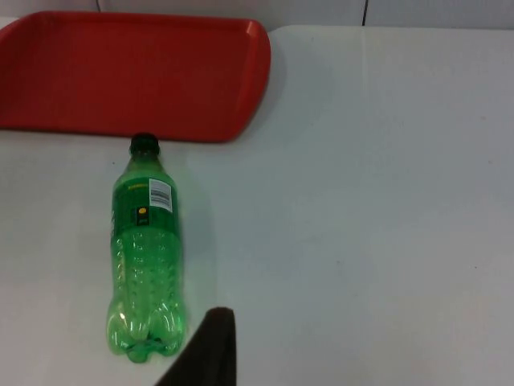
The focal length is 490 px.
To pick up the bottle, how wide is it across? Tell me briefly.
The bottle measures 5.9 centimetres across.
Which of the black cap and the bottle is the camera farther from? Use a full sentence.
In terms of distance to the camera, between the black cap and the bottle the larger belongs to the black cap.
